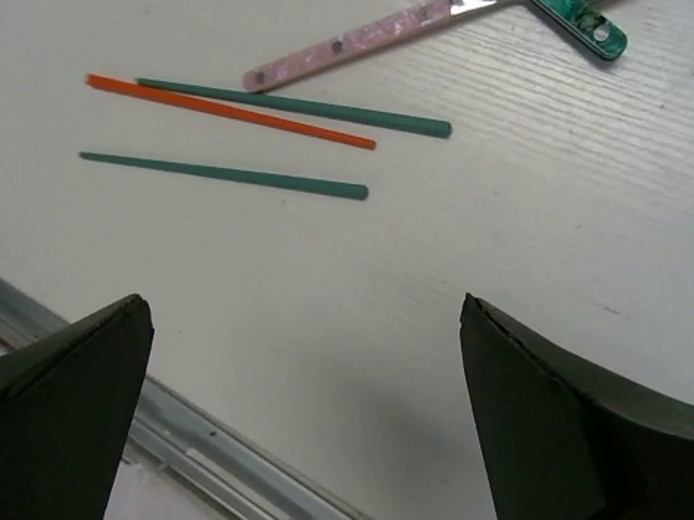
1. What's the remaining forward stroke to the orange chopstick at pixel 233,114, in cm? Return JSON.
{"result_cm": 17.8}
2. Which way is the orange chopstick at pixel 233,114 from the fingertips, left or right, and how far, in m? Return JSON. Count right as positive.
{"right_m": -0.048}
